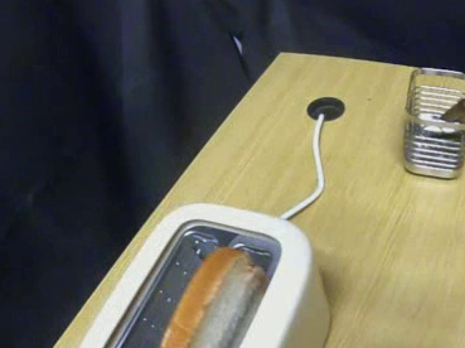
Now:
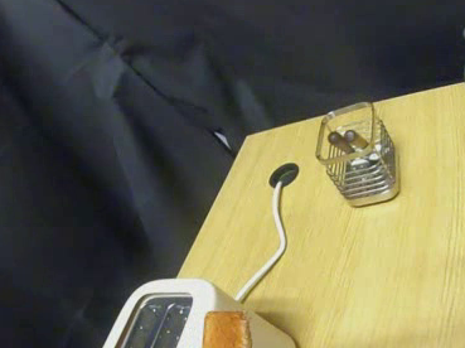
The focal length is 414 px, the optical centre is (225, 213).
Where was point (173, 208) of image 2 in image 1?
[163, 100]
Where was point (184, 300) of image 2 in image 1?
[260, 243]
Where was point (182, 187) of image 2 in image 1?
[180, 79]
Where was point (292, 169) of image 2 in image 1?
[336, 105]
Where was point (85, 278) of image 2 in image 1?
[42, 163]
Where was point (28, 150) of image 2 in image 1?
[26, 4]
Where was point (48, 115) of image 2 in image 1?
out of view
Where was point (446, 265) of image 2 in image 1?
out of view
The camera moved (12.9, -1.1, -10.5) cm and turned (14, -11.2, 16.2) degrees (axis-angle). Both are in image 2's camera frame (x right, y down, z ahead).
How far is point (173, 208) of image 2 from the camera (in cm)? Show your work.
In image 1: (163, 100)
Lens distortion: too large to triangulate
Estimated depth ≈ 108.0 cm
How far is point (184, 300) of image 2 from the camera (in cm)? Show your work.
In image 1: (260, 243)
Lens distortion: too large to triangulate
Estimated depth ≈ 35.6 cm
